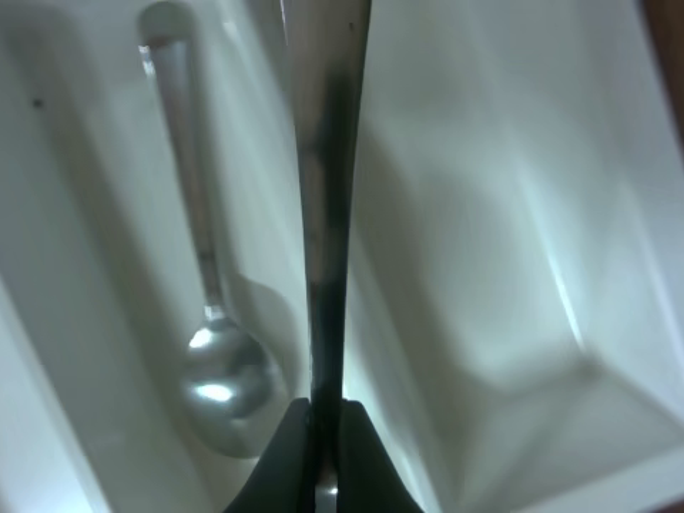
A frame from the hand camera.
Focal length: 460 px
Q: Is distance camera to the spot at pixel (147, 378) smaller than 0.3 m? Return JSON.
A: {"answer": true}
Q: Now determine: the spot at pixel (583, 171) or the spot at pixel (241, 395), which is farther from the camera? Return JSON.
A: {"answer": "spot at pixel (241, 395)"}
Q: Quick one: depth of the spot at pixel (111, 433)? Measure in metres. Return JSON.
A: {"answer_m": 0.169}
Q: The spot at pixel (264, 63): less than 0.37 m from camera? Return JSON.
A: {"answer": true}
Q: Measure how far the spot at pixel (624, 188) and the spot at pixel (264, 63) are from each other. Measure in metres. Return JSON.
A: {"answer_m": 0.140}
